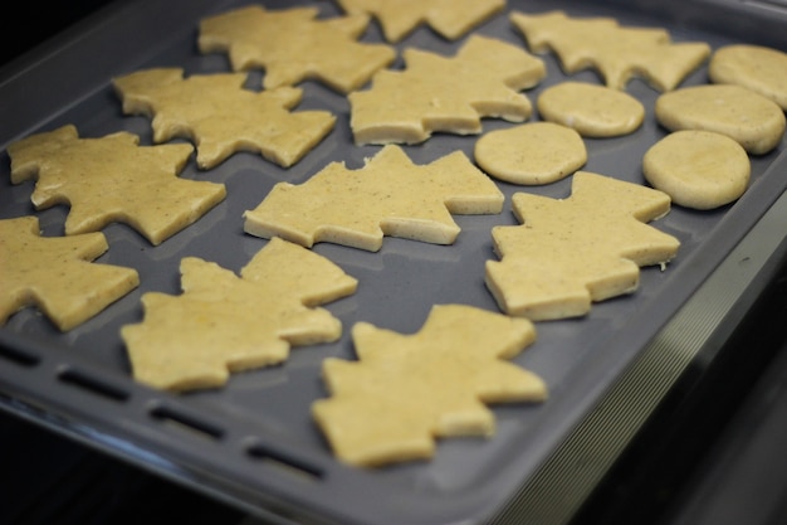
### What is the longest measurement of the oval dough piece at (x=724, y=115)? Answer in millimeters.
57 mm.

### Length of the round dough circle at (x=531, y=152)? Answer in millimeters.
47 mm.

### Let me know the depth of the oval dough piece at (x=724, y=115). Answer in millimeters.
714 mm.

### What's the camera's distance to the round dough circle at (x=531, y=152)? Answer in millimeters.
696 mm.

